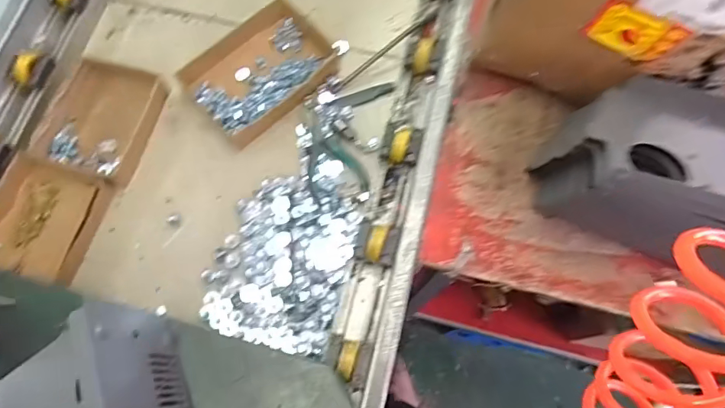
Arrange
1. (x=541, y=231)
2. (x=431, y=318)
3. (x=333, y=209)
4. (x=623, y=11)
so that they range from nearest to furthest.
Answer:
(x=623, y=11)
(x=541, y=231)
(x=333, y=209)
(x=431, y=318)

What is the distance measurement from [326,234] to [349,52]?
11.82 inches

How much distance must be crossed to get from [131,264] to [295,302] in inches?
9.24

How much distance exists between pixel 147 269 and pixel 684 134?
63.9 cm

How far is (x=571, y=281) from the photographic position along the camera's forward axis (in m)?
0.561

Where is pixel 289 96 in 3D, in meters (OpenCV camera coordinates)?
(-0.105, -0.153, 0.666)

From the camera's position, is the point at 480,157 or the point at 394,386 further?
the point at 394,386

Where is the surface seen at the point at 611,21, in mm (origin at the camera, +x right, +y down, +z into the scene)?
(236, -174, 474)

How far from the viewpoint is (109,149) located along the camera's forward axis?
2.163 ft

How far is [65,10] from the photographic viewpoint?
0.691 meters

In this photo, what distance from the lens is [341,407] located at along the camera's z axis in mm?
492

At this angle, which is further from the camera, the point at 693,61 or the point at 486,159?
the point at 486,159

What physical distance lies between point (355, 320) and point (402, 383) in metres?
0.651

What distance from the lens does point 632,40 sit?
48.2 cm

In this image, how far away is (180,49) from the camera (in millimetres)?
720

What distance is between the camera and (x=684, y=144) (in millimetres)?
477

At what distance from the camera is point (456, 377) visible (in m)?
1.241

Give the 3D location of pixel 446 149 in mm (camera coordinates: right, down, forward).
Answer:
(106, -69, 614)

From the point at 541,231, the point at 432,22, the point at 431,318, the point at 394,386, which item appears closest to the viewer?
the point at 541,231

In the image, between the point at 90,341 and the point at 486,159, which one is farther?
the point at 486,159

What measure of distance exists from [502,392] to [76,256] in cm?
105.0

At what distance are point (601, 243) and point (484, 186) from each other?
0.149m

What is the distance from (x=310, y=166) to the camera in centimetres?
65.0
